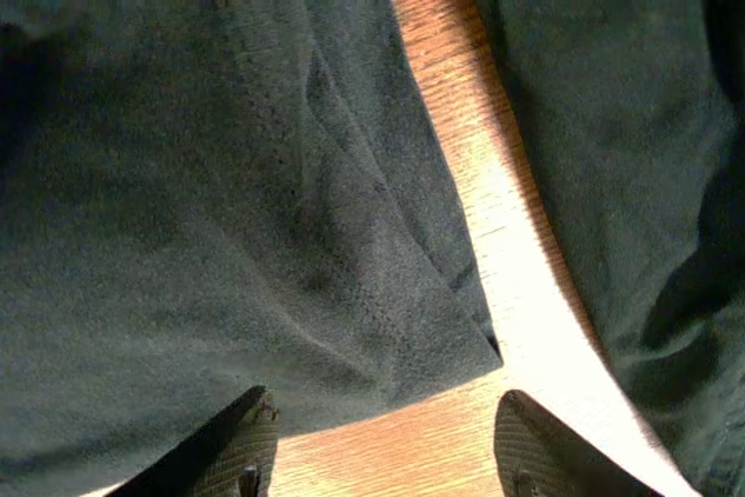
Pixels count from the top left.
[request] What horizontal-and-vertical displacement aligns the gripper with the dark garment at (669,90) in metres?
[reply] Relative to where the gripper currently aims, the dark garment at (669,90) lies 0.064 m to the right and 0.062 m up.
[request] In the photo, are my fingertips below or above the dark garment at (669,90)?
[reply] In the photo, the fingertips are below the dark garment at (669,90).
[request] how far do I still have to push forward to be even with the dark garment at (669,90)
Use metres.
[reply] The approach-axis offset between the TCP and the dark garment at (669,90) is 0.034 m.
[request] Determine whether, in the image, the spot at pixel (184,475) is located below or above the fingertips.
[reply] The spot at pixel (184,475) appears below the fingertips in the image.
